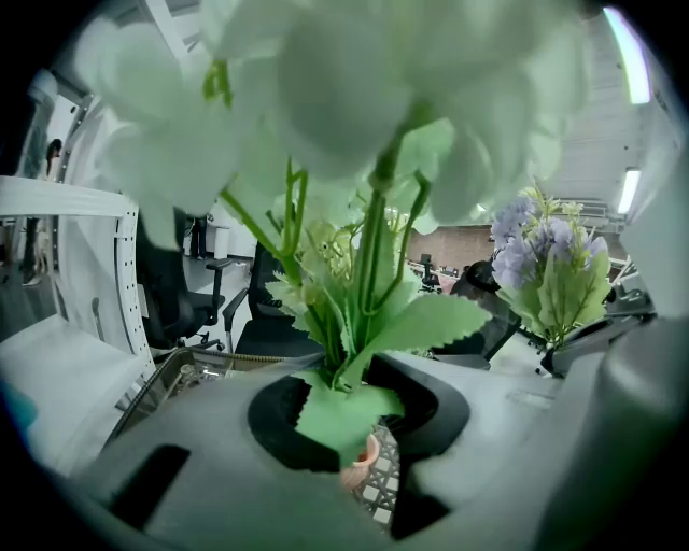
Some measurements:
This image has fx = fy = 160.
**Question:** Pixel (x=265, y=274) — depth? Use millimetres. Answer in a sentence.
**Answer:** The camera sees pixel (x=265, y=274) at a depth of 905 millimetres.

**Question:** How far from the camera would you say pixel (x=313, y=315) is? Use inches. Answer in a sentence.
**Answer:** The distance between the lens and pixel (x=313, y=315) is 3.9 inches.

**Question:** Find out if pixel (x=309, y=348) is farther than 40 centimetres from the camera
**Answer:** Yes.

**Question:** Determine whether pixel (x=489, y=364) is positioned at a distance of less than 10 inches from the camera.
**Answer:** No.

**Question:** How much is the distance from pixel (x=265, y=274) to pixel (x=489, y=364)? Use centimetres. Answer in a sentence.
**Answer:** The straight-line distance between pixel (x=265, y=274) and pixel (x=489, y=364) is 111.4 centimetres.

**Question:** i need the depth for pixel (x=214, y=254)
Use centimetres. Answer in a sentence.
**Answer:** In this image, the depth of pixel (x=214, y=254) is roughly 282.9 centimetres.

